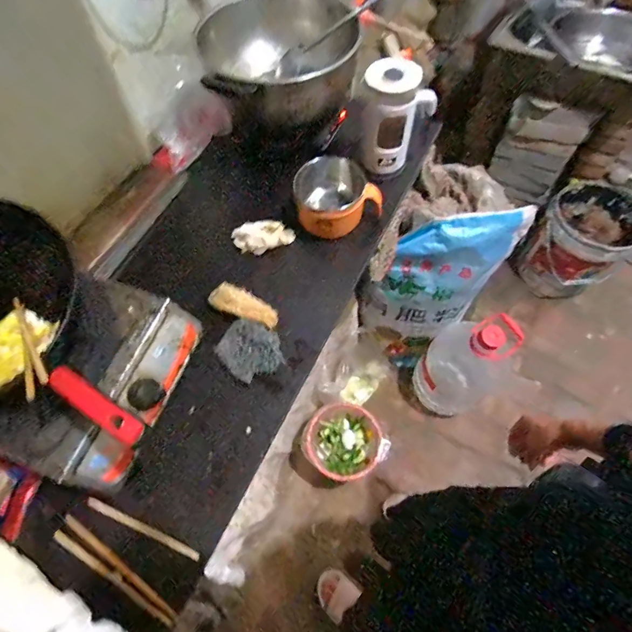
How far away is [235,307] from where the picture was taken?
2.265ft

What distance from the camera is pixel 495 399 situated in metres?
1.313

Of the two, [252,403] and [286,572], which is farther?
[286,572]

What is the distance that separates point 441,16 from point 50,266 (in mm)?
1762

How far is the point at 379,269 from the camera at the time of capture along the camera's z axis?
939mm

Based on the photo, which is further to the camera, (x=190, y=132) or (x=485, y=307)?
(x=485, y=307)

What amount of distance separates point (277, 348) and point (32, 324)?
0.367 m

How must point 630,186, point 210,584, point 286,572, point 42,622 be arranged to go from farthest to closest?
point 630,186 > point 286,572 > point 210,584 > point 42,622

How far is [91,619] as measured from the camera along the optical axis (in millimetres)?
442

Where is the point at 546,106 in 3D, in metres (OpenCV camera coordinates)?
(0.737, -0.670, 1.253)

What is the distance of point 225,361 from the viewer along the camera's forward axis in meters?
0.678

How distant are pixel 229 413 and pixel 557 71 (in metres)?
1.309

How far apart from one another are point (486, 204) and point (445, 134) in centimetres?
106.6

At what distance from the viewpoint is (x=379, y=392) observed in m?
1.367

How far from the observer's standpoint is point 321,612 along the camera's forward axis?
109.1cm

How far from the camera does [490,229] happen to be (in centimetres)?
85.3

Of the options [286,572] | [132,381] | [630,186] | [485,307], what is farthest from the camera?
[630,186]

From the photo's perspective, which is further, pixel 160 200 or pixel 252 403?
pixel 160 200

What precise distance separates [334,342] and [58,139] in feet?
2.953

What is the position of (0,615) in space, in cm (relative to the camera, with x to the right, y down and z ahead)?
(-34.9, 33.1, 43.3)

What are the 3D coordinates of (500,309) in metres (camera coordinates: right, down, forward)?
(0.752, -0.027, 1.595)

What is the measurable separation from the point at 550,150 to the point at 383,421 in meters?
1.082

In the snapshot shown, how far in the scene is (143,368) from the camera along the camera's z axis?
0.596 m
